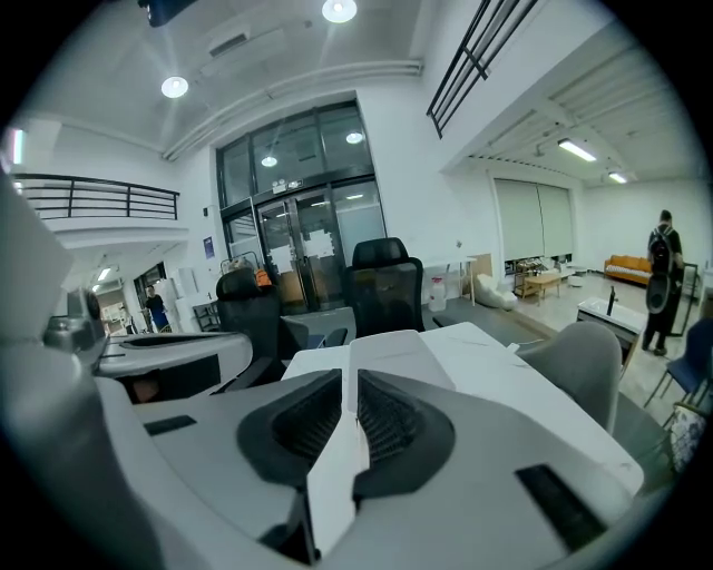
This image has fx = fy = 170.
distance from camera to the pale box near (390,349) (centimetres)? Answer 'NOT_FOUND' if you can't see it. 40 cm
